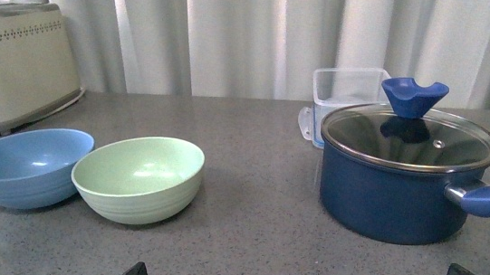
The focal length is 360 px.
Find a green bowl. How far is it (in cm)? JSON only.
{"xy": [138, 182], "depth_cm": 43.9}
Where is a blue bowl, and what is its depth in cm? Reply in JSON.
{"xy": [21, 169], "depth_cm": 45.0}
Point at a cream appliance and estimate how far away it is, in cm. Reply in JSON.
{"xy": [23, 69], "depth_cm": 61.4}
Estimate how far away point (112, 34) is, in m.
0.761
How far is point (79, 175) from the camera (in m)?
0.371
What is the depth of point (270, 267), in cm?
32.8
